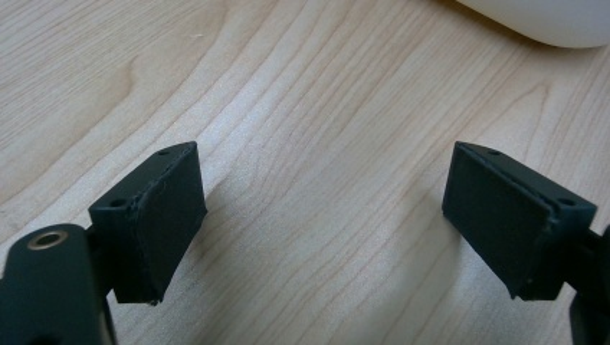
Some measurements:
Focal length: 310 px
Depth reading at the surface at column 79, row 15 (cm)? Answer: 16.0cm
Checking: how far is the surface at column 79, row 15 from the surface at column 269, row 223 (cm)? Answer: 14.7cm
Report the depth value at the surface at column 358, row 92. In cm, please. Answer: 15.3cm
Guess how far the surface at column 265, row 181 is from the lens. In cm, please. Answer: 13.6cm
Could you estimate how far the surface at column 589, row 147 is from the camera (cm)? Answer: 14.7cm
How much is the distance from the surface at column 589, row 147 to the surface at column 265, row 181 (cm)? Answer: 15.4cm
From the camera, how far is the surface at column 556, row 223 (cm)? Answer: 6.9cm
